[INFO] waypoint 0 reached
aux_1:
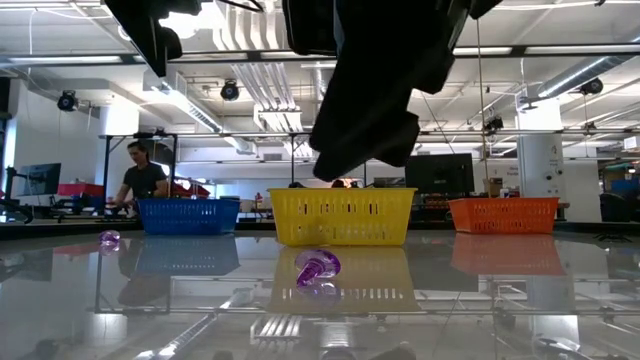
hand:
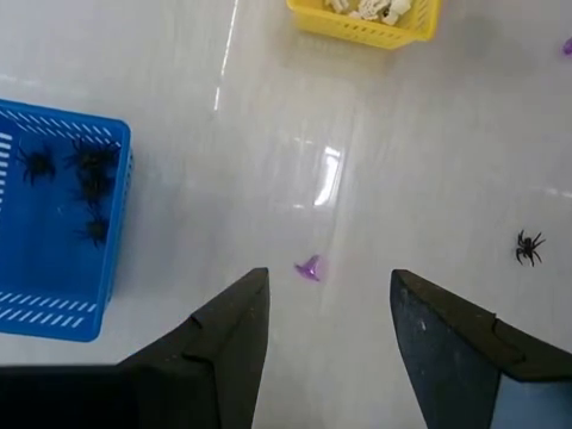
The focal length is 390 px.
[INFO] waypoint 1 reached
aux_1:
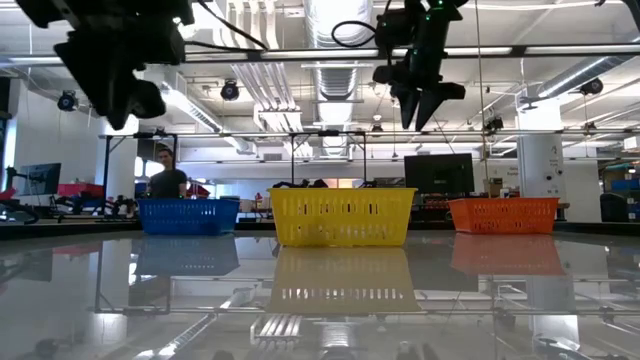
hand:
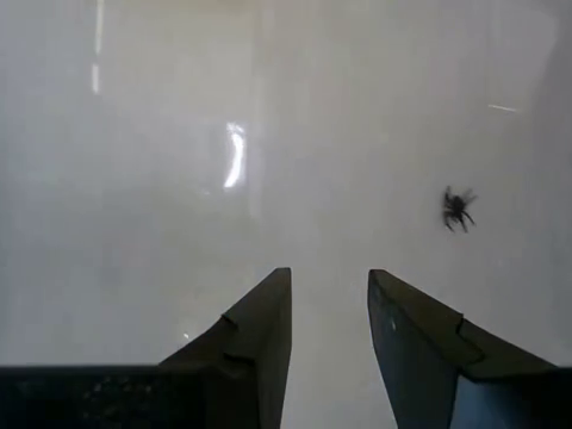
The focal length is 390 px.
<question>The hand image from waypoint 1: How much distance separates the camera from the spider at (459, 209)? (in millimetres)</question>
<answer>The depth is 279 mm.</answer>
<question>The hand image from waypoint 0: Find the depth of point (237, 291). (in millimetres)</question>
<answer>It's about 89 mm away.</answer>
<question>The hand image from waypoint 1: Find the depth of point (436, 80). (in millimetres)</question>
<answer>That's 270 mm.</answer>
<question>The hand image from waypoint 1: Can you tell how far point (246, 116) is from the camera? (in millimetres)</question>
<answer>It's about 230 mm away.</answer>
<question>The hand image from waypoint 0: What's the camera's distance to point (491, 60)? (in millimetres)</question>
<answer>Close to 349 mm.</answer>
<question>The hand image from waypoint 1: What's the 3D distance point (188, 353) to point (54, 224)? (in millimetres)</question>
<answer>Around 176 mm, point to point.</answer>
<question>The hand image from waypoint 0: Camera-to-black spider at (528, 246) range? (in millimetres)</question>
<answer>354 mm.</answer>
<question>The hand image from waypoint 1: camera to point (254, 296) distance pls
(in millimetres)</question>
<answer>Roughly 86 mm.</answer>
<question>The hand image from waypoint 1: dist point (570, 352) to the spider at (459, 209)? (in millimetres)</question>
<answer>I get 176 mm.</answer>
